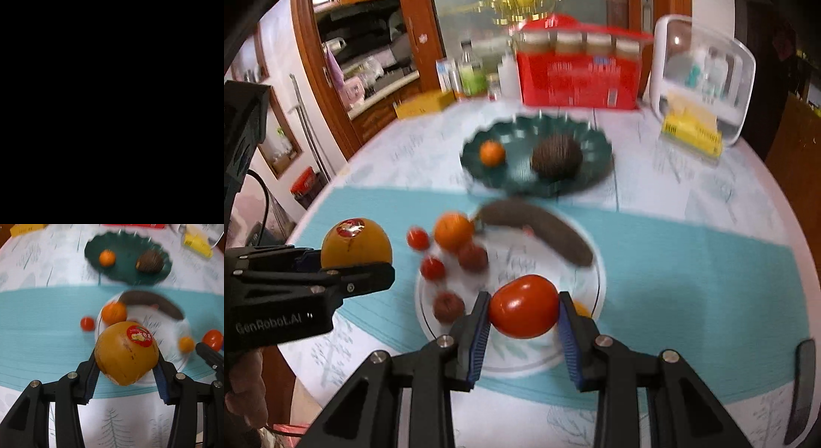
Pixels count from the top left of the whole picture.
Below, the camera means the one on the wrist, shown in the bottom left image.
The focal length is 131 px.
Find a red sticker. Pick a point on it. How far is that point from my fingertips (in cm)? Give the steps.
Where the fingertips would meet: pixel (124, 352), depth ≈ 13.1 cm
Red sticker: pixel (140, 336), depth ≈ 8.9 cm
Forward = object depth - fingertip depth = 8.9 - 13.1 = -4.2 cm
Right of the fingertips ≈ 1.1 cm
Down from the fingertips ≈ -2.2 cm
Total distance = √(forward² + right² + down²) = √((-4.2)² + 1.1² + (-2.2)²) = 4.9 cm
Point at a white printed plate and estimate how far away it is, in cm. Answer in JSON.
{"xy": [186, 327], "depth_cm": 27.3}
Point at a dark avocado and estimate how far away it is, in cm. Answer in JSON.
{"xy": [150, 264], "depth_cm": 27.9}
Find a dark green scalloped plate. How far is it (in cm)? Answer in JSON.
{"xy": [125, 248], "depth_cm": 35.1}
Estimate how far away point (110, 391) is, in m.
0.193
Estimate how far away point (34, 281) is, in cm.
25.9
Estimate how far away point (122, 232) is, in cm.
36.6
